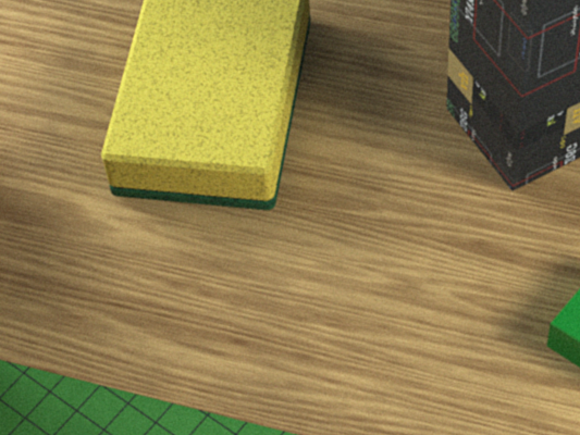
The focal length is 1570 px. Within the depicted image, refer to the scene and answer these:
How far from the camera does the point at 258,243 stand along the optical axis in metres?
0.629

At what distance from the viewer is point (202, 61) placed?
0.649 metres

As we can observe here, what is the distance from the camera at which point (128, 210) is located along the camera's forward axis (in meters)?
0.642

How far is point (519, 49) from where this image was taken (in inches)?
22.41

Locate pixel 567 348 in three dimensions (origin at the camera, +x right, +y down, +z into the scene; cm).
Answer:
(10.3, 4.9, 58.5)

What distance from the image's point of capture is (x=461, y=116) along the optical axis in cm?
65.0

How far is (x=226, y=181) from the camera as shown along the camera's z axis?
0.624m

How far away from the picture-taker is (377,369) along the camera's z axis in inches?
23.37

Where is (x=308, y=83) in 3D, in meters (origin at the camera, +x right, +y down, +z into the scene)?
(0.008, -0.058, 0.675)

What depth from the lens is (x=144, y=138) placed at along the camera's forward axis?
2.061ft

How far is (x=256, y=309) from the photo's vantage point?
24.09 inches
